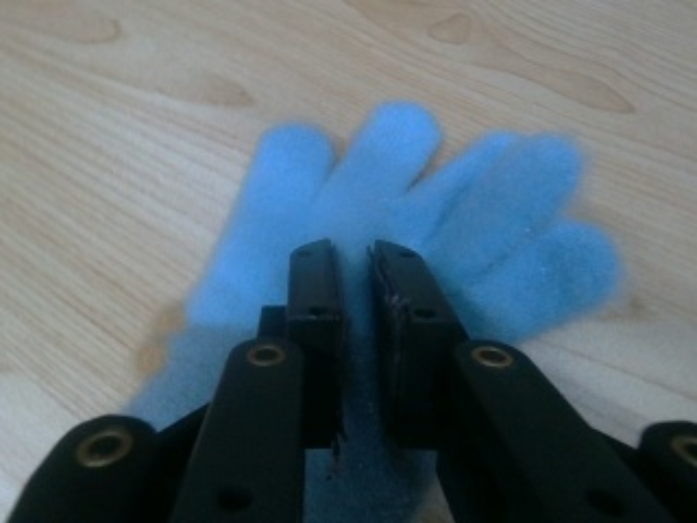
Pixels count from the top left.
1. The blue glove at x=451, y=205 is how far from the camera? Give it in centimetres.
roughly 10.7 cm
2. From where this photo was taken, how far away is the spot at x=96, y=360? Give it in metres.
roughly 0.105 m
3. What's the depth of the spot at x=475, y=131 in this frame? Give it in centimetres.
roughly 13.8 cm
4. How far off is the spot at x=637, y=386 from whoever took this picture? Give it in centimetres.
roughly 11.4 cm
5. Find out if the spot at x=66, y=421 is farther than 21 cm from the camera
no
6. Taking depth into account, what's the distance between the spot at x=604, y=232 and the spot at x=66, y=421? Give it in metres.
roughly 0.139 m
